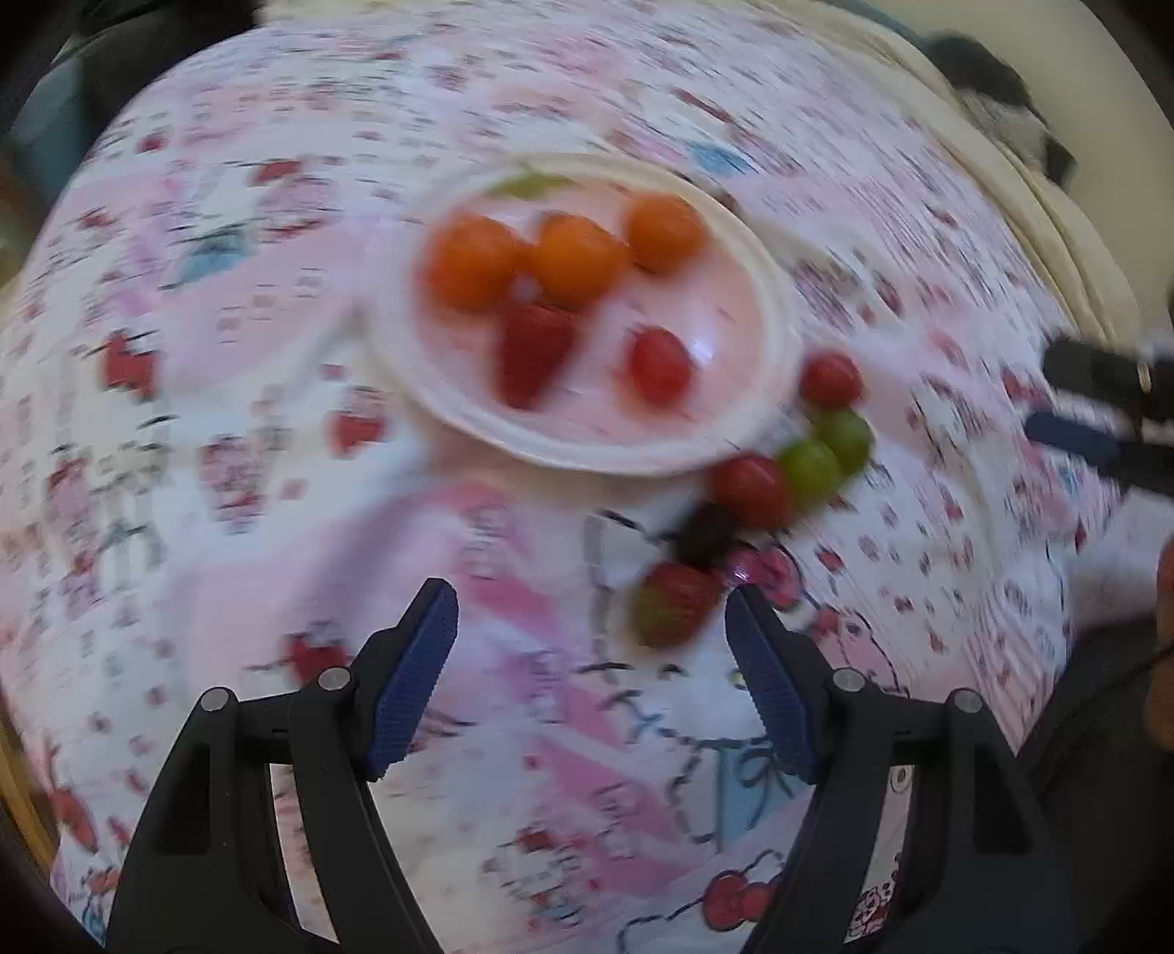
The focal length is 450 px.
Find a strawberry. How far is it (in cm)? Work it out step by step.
Position in the image: (540, 336)
Opposite edges: (525, 409), (544, 305)
Size in pixels = sqrt((544 - 525)^2 + (409 - 305)^2) = 106 px
Actual size: about 4.1 cm
Distance = focal length * actual size / size in pixels = 450 * 4.1 / 106 = 17.4 cm
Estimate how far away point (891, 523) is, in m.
0.18
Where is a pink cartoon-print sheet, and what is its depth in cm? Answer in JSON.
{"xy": [226, 498], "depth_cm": 13.9}
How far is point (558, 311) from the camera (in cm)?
16.8
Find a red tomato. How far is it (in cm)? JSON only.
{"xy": [829, 382], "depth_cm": 18.8}
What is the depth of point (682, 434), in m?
0.18
